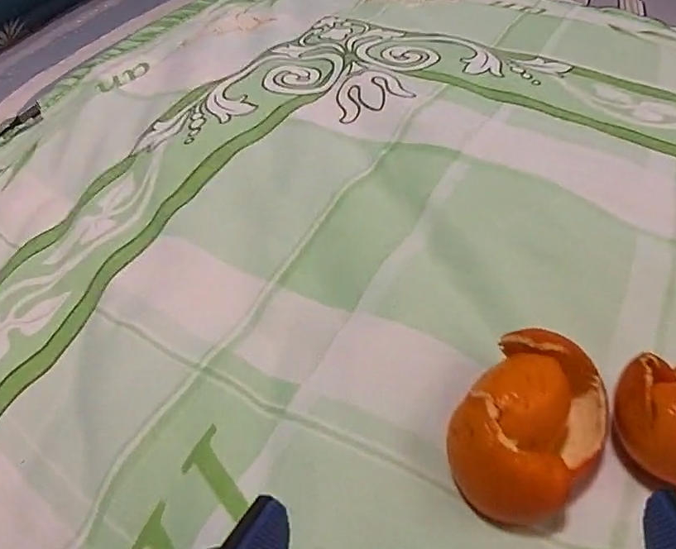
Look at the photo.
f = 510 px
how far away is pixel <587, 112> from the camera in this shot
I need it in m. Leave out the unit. 0.316
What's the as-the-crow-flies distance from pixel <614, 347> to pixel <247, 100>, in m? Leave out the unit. 0.300
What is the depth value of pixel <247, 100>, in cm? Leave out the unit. 36.1
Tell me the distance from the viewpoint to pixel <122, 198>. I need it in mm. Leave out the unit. 298
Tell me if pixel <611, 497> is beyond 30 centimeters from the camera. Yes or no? No
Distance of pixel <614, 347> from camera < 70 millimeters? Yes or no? No
